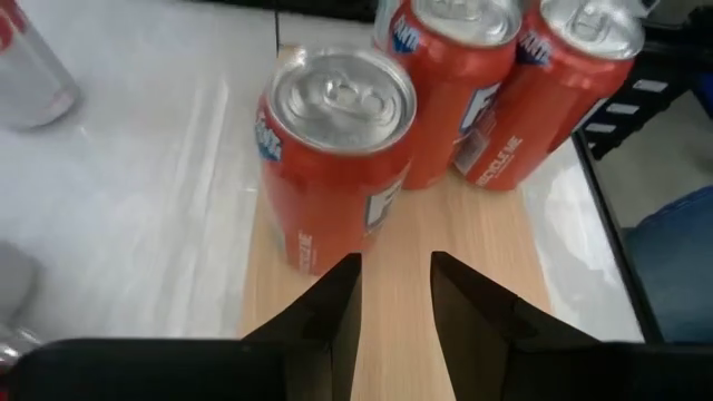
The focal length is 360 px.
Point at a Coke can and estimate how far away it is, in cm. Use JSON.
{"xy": [338, 101], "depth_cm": 12.2}
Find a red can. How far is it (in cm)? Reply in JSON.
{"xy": [451, 39], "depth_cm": 15.8}
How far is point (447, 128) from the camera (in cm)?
19.5
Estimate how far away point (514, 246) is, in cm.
25.2
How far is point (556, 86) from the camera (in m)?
0.178
